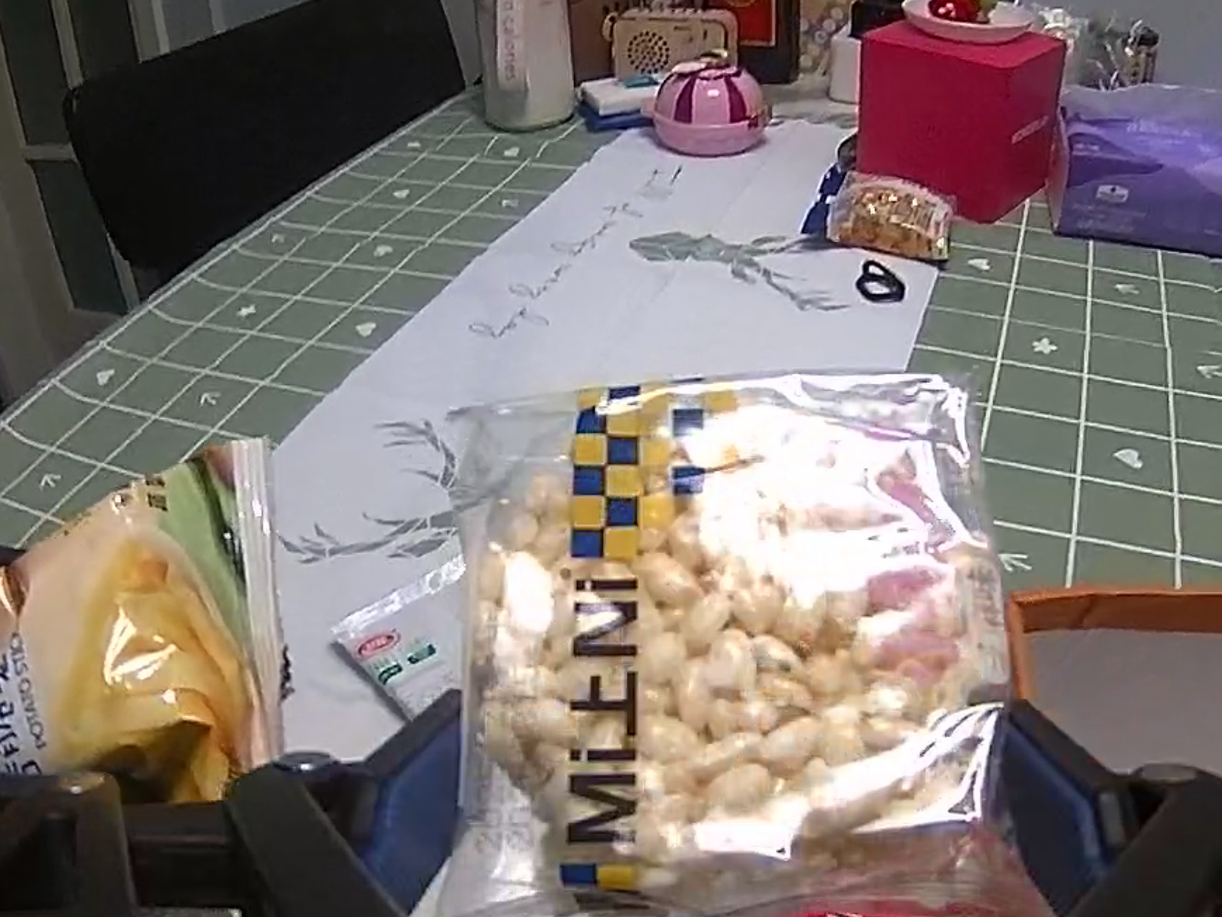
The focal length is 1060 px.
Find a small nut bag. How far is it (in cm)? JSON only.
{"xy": [890, 214], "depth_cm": 66.4}
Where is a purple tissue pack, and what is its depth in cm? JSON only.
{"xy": [1165, 179], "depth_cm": 66.1}
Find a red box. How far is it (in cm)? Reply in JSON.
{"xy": [954, 123], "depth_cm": 69.3}
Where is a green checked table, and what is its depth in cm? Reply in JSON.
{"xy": [1108, 390], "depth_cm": 55.4}
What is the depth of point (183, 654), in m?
0.142
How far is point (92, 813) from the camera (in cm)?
7.8
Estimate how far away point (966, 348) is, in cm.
58.8
